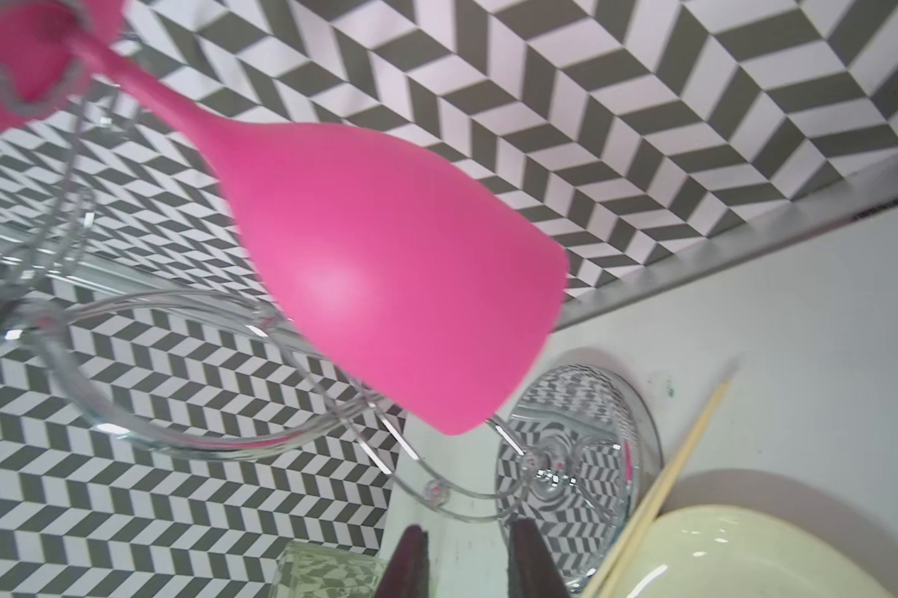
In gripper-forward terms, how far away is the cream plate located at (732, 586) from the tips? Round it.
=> 0.06 meters
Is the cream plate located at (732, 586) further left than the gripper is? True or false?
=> false
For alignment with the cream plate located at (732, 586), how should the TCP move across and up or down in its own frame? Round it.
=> right by 0.13 meters / down by 0.11 meters
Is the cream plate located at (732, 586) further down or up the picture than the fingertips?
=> down
